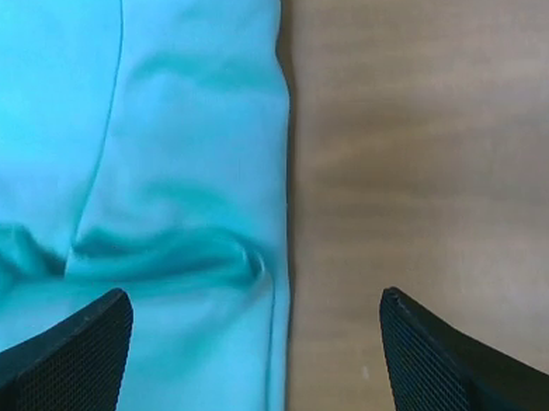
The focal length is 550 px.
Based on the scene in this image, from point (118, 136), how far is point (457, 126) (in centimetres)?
14.2

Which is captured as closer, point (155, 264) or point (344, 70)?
point (344, 70)

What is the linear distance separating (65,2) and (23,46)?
2.8cm

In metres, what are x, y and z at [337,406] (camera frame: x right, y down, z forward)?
(0.030, 0.094, 0.255)

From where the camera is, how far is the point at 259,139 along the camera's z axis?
230mm

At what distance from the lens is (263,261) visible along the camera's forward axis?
0.793 ft

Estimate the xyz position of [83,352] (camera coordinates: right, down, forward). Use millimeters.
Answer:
(-40, 31, 113)

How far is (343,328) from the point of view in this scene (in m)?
0.245

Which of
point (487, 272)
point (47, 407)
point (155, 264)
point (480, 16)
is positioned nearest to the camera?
point (47, 407)

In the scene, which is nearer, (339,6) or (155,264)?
(339,6)

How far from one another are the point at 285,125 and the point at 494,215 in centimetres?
9.1

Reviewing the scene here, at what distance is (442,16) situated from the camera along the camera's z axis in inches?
8.11

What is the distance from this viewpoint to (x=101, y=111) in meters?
0.241

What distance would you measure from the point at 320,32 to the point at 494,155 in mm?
82

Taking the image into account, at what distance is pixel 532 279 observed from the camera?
0.732 ft

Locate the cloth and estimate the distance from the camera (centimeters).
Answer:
[32, 72], 24.3 centimeters

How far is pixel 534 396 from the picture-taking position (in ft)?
0.249

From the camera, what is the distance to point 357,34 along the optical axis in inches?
8.40
